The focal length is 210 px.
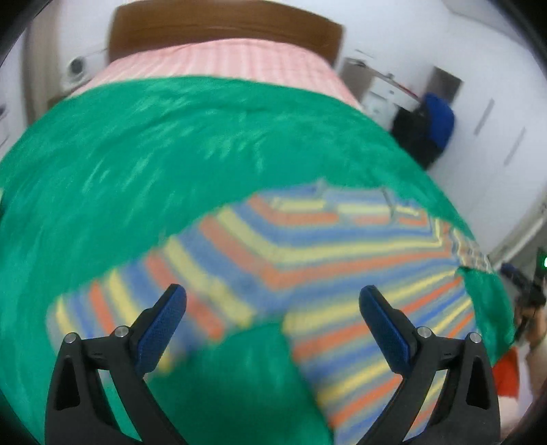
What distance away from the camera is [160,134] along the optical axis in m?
0.34

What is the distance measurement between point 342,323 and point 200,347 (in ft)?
0.47

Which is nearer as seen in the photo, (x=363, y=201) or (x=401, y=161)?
(x=363, y=201)

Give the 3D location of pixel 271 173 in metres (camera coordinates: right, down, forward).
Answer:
(0.000, -0.086, 0.338)

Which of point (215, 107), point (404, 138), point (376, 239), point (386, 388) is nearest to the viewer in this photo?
point (386, 388)

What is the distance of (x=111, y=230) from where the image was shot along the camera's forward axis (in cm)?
19.9

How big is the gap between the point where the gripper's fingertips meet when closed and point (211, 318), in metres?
0.09

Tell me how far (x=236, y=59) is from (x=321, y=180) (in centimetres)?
108.0

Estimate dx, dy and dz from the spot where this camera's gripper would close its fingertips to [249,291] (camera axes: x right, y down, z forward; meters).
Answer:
(-0.022, 0.030, 0.070)

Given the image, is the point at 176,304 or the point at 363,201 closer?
the point at 176,304

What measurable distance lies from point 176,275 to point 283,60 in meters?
1.35

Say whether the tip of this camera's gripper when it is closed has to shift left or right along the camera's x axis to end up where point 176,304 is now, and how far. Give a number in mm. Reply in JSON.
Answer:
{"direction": "left", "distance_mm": 46}

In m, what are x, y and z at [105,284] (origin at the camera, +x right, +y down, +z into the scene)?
(-0.169, 0.059, 0.159)

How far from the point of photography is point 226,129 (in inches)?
15.79

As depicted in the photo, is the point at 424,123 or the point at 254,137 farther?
the point at 424,123

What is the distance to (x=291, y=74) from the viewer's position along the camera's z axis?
100.3 cm

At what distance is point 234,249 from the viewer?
0.23m

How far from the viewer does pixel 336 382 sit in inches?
6.12

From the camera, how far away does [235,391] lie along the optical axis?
0.450 feet

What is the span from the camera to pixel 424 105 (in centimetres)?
125.7

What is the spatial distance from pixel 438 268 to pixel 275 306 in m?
0.32

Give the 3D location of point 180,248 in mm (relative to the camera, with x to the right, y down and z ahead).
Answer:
(-98, 24, 211)

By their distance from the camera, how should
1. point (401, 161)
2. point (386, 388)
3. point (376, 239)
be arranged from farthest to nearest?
point (401, 161)
point (376, 239)
point (386, 388)

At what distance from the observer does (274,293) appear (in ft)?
0.67

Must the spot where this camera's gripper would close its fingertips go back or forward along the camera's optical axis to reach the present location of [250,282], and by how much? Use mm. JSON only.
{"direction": "forward", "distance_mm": 76}

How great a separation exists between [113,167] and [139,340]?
319 millimetres

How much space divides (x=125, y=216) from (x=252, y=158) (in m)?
0.23
